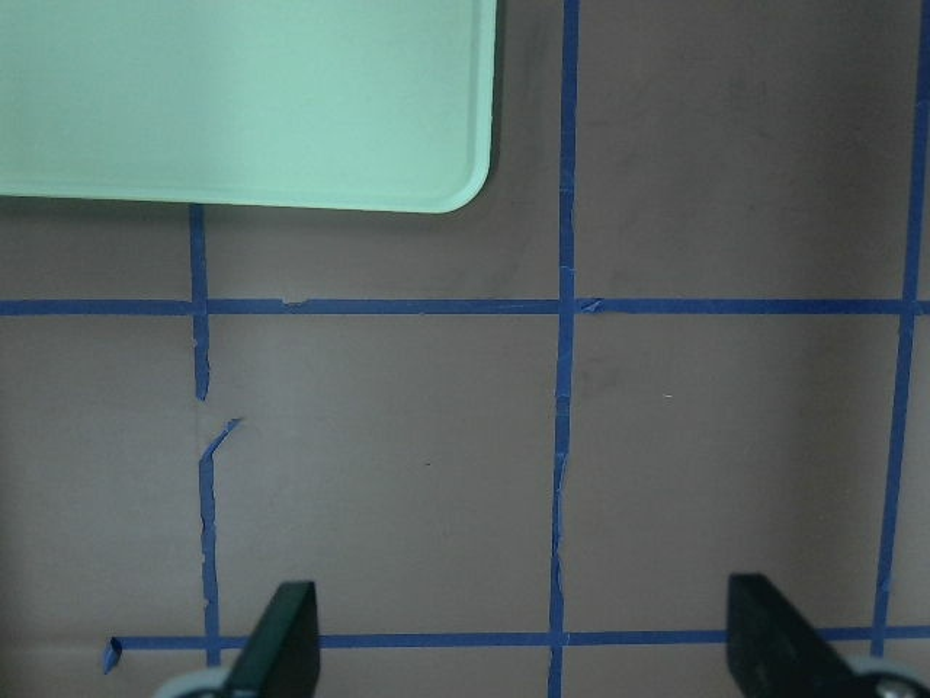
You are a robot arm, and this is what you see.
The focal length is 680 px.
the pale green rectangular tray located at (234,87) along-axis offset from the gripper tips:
0.29 metres.
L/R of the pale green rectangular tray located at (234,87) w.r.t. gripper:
Left.
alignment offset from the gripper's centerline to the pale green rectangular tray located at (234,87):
0.16 metres to the left / 0.20 metres up.
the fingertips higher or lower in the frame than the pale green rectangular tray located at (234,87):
Lower.
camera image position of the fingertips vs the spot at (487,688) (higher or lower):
Higher.
